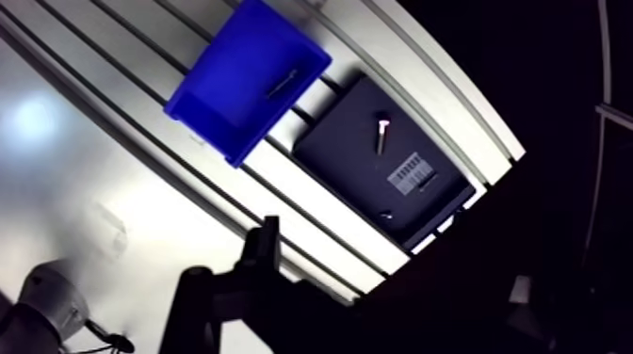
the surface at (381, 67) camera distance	0.396 m
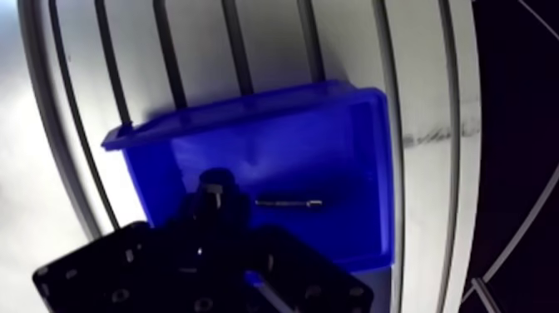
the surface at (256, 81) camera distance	0.213 m
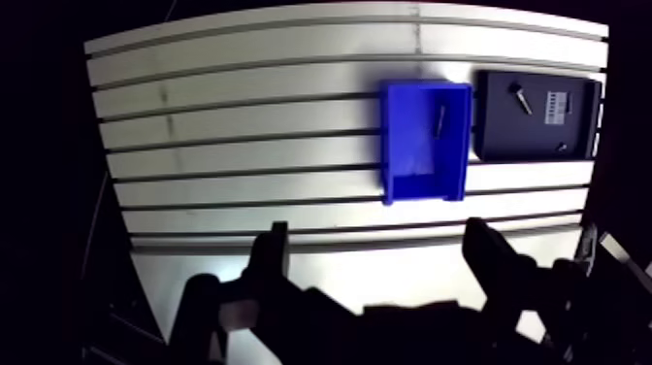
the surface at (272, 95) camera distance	0.477 m
